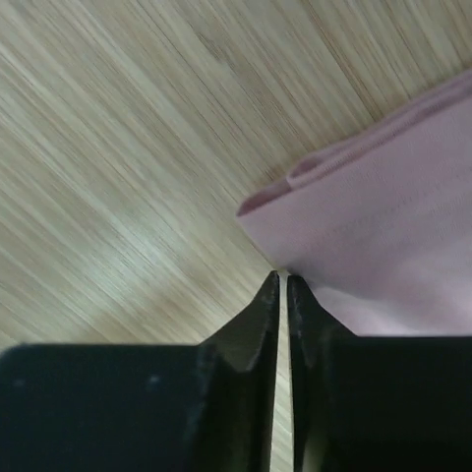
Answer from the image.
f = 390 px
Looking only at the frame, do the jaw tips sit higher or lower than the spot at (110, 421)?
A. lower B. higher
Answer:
B. higher
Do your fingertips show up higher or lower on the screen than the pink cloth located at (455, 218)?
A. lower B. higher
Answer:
A. lower
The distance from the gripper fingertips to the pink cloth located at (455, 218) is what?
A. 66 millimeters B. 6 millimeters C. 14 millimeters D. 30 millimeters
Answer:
A. 66 millimeters
